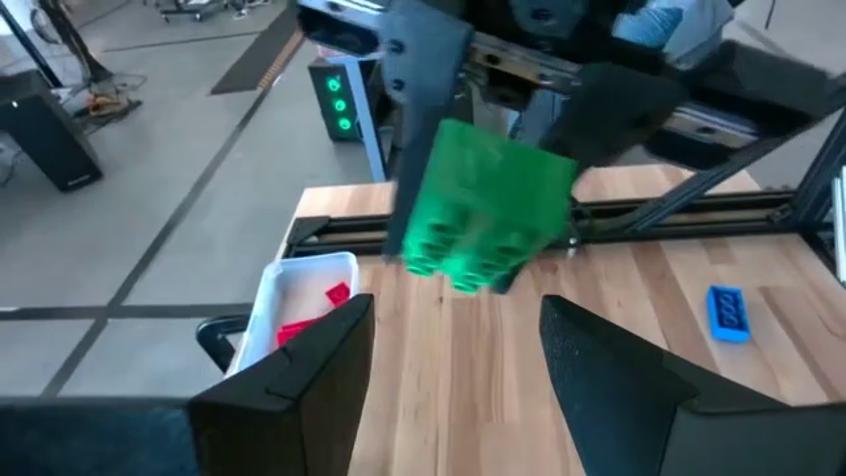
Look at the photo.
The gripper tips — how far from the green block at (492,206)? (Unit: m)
My estimate: 0.03 m.
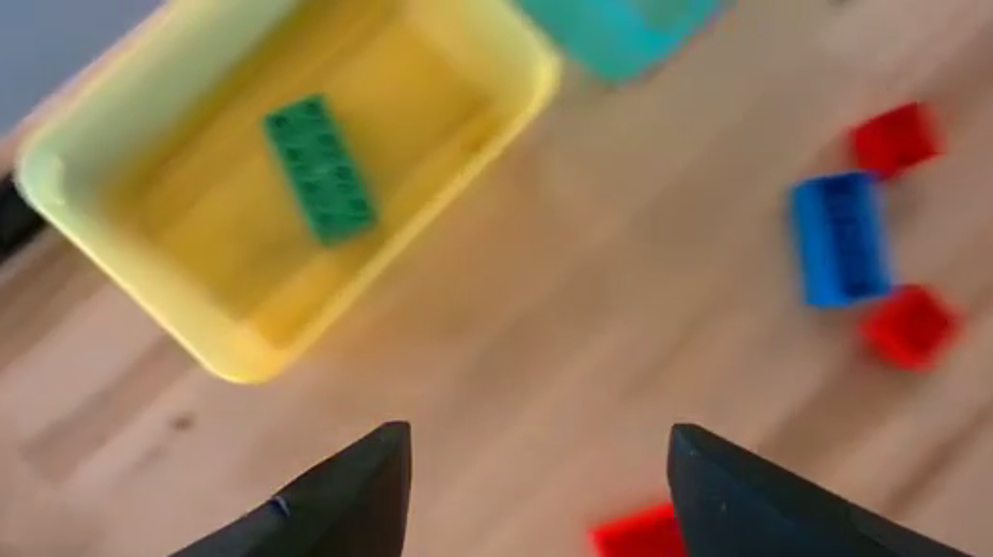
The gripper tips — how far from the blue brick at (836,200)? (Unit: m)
My estimate: 0.27 m.
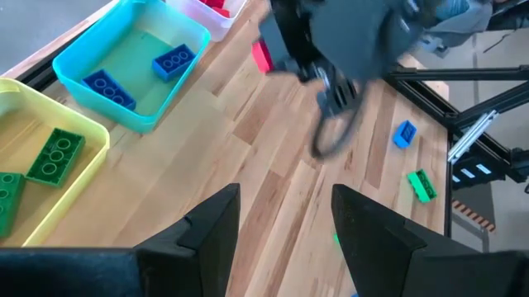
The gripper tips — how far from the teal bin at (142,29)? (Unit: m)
My estimate: 0.44 m.
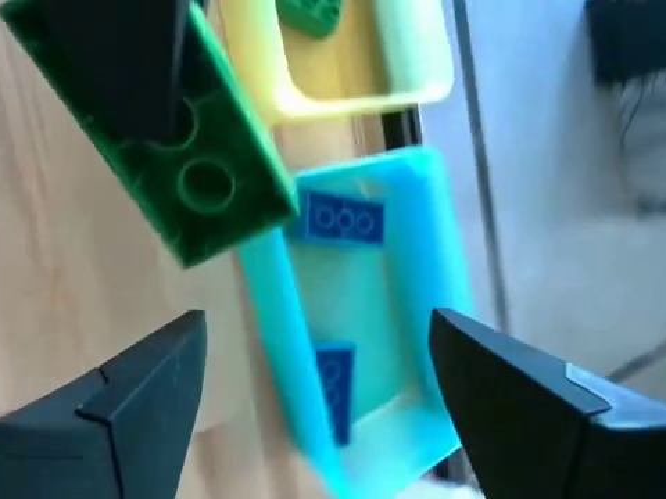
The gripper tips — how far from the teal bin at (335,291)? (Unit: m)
My estimate: 0.21 m.
